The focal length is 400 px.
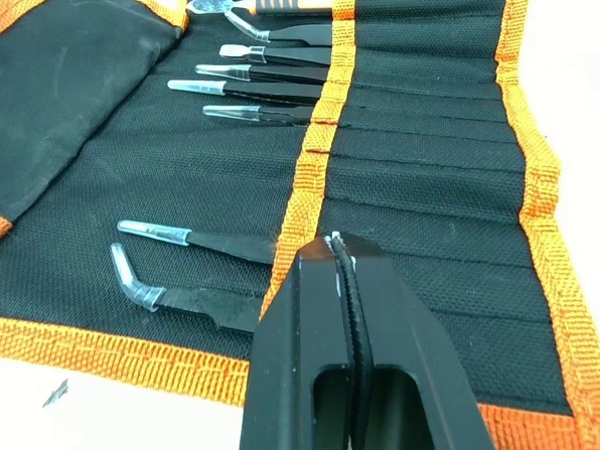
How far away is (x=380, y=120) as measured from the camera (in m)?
0.138

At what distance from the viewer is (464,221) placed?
0.111 meters

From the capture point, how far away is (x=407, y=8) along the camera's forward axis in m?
0.156

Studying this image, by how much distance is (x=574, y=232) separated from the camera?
102 millimetres

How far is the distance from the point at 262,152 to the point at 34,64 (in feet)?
0.367

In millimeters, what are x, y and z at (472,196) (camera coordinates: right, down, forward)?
(49, -8, 113)

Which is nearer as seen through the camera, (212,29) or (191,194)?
(191,194)

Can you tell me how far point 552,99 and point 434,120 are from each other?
1.70 inches

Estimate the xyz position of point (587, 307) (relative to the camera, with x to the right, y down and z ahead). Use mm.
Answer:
(66, 19, 90)

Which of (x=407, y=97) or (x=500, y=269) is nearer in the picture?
(x=500, y=269)

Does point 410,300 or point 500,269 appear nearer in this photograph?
point 410,300

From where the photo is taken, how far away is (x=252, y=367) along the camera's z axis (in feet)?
0.200

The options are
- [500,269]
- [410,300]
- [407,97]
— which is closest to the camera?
[410,300]

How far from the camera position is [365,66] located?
0.156 m

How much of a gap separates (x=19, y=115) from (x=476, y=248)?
0.538ft

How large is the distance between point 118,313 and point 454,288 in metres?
0.085

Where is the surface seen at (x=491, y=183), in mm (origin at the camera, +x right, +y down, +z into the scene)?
(55, -12, 112)

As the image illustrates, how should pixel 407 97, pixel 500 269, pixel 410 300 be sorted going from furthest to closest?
pixel 407 97, pixel 500 269, pixel 410 300

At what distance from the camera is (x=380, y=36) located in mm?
158

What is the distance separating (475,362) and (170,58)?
0.553ft

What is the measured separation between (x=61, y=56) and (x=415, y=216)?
16.0 centimetres

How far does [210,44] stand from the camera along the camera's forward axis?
177 millimetres

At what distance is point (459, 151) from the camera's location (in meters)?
0.124
